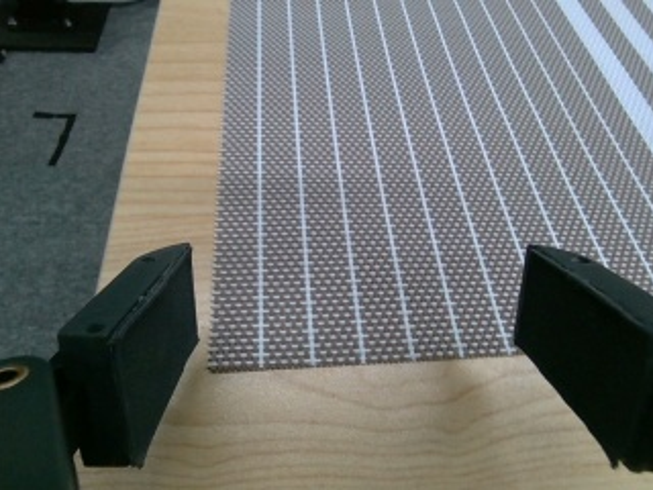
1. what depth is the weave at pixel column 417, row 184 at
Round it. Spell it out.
Fourteen centimetres.
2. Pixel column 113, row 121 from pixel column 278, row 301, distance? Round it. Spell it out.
One hundred nine centimetres.
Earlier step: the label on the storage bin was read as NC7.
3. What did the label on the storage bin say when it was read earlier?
The storage bin's label was read as NC7.
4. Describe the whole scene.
Two dark gripper jaws reach in from the lower left and right, over a pale wooden table. A brownish-grey woven mat with thin white stripes, and wider ones toward the upper right, covers much of the table. To the left, past the table edge, is a grey floor with a dark mark shaped like a 7.
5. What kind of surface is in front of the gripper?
It is a light wood-grain tabletop.
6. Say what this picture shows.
A gripper's two dark jaws are held open over a striped woven mat on a table.
